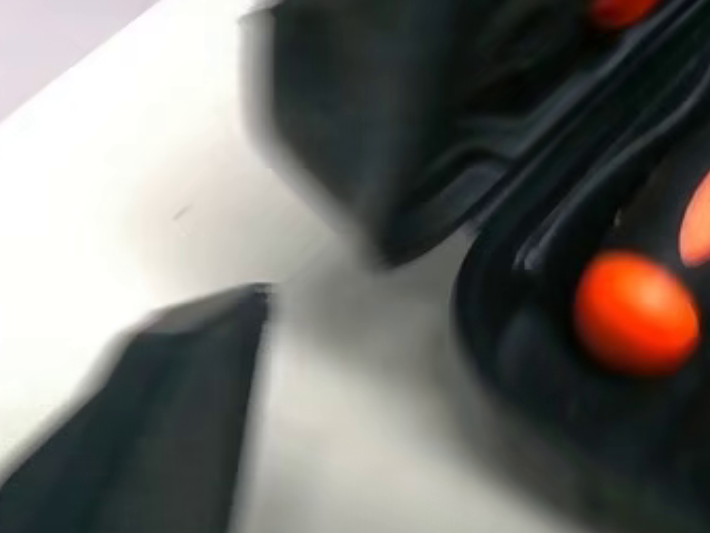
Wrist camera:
Tell me the distance from the viewpoint to point <660, 277>.
A. 23.3 cm
B. 11.5 cm
C. 5.6 cm
D. 2.8 cm
B. 11.5 cm
Report the point-to-point distance between point <338, 515> and point <660, 277>.
A. 5.9 cm
B. 3.5 cm
C. 9.9 cm
D. 16.5 cm
A. 5.9 cm
How far is point <338, 515> from where the picture was taken?
A. 22.3 cm
B. 7.0 cm
C. 3.9 cm
D. 12.5 cm
D. 12.5 cm
How far from the camera would you say point <607, 260> is?
A. 6.8 cm
B. 12.1 cm
B. 12.1 cm
What's the distance from my viewpoint to point <399, 475>?
A. 23.7 cm
B. 3.8 cm
C. 12.8 cm
D. 7.0 cm
C. 12.8 cm
Determine whether point <466, 441> is located at a distance greater than 6 cm from the camera.
A. No
B. Yes
B. Yes
